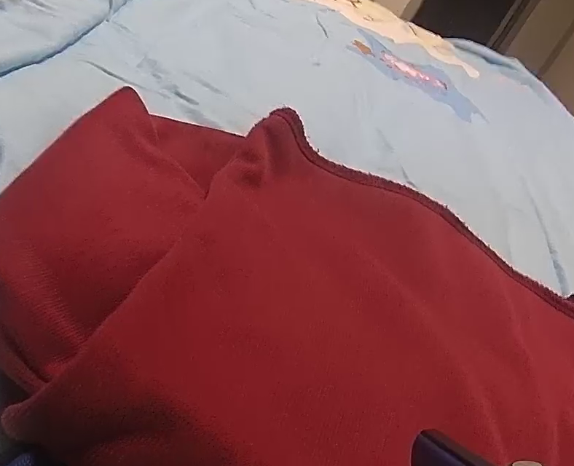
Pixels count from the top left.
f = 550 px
The camera is separated from the surface at (539, 161) by 76.9 centimeters.
As for the surface at (245, 92) and the surface at (412, 9), the farther away is the surface at (412, 9).
The surface at (529, 11) and the surface at (421, 177) sit about 421.4 centimeters from each other.
Of the surface at (421, 177) and the surface at (529, 11), the one in front from the camera's view is the surface at (421, 177).
Measured from the camera, the surface at (296, 163) is 31.4 centimeters away.
From where the picture was taken, the surface at (111, 223) is about 18.5 centimeters away.
